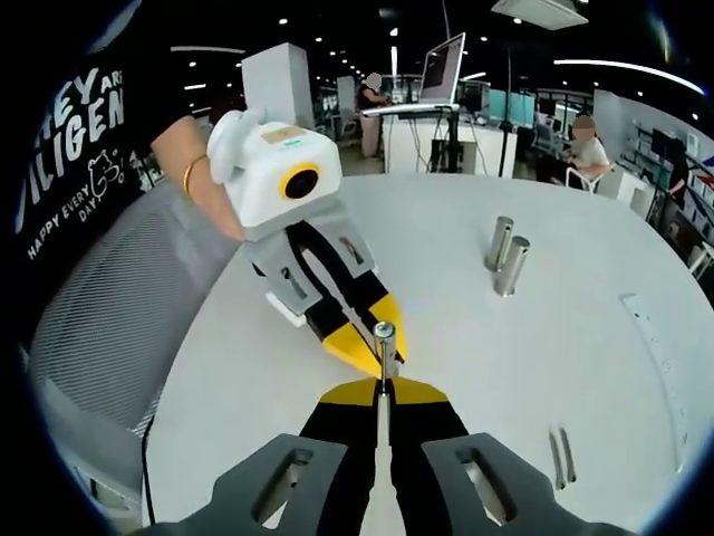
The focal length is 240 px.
Where along the depth axis is pixel <200, 433>, counting from the camera? -> Approximately 12.7 centimetres.
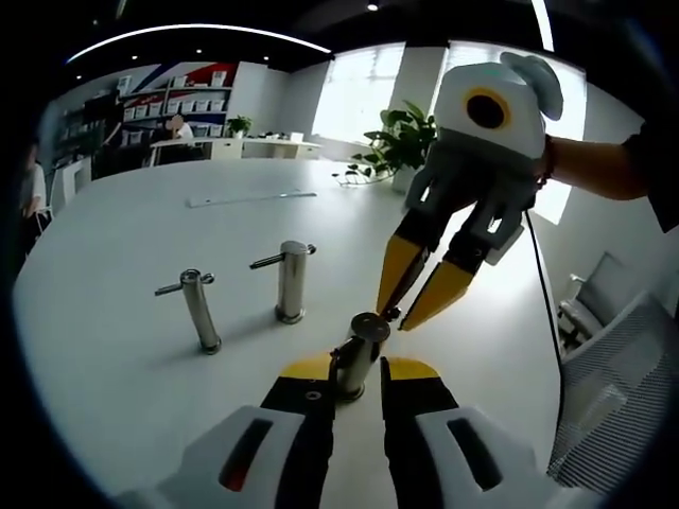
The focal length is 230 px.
Where along the depth axis is pixel <430, 110>, counting from the camera? -> Approximately 219.9 centimetres.
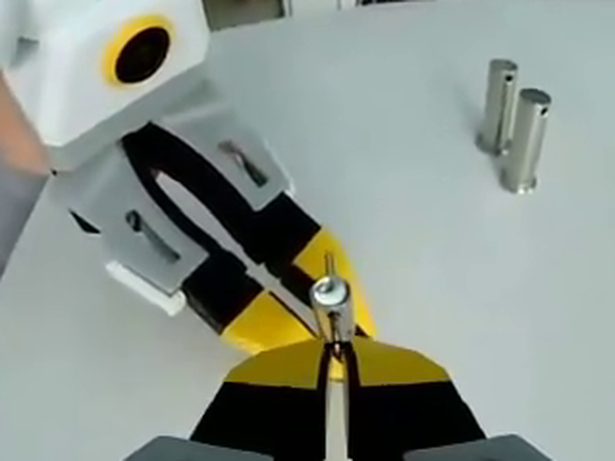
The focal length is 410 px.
Where along the depth axis is pixel <340, 58>, counting from the camera? -> Approximately 40.1 centimetres.
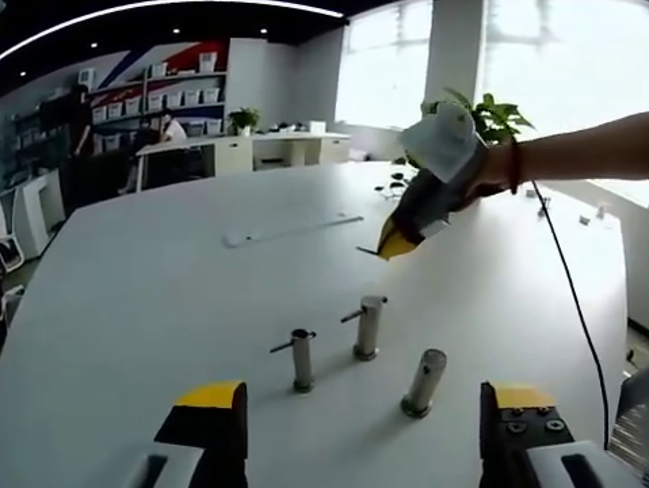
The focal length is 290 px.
Where along the depth axis is pixel <436, 26>, counting from the camera? -> Approximately 231.4 centimetres.
